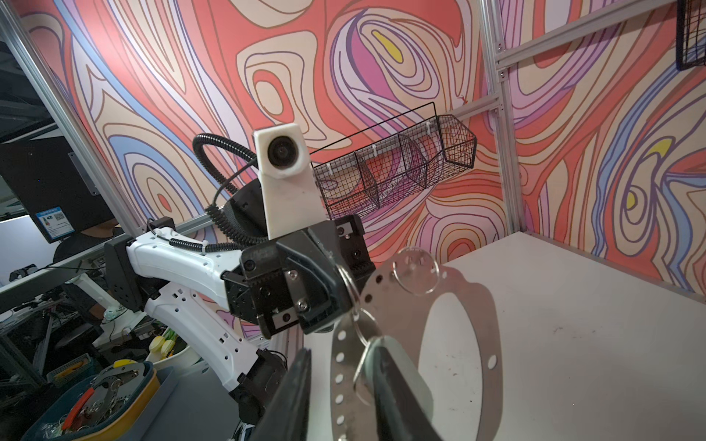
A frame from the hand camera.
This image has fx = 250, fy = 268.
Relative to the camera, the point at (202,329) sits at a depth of 0.406 m.
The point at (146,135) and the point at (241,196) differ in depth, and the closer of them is the point at (241,196).
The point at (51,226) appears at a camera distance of 0.633 m.
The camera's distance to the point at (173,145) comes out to 0.622 m.
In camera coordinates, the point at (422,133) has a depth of 0.671 m.
